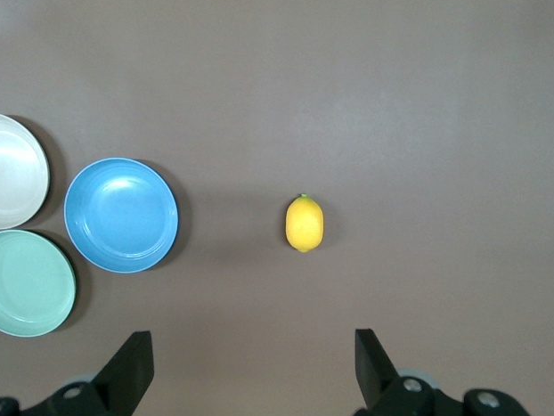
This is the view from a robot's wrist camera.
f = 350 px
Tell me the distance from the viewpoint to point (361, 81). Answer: 547 mm
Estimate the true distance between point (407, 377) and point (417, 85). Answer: 530 mm
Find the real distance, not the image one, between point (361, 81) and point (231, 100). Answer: 211 mm
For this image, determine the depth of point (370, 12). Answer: 532 mm
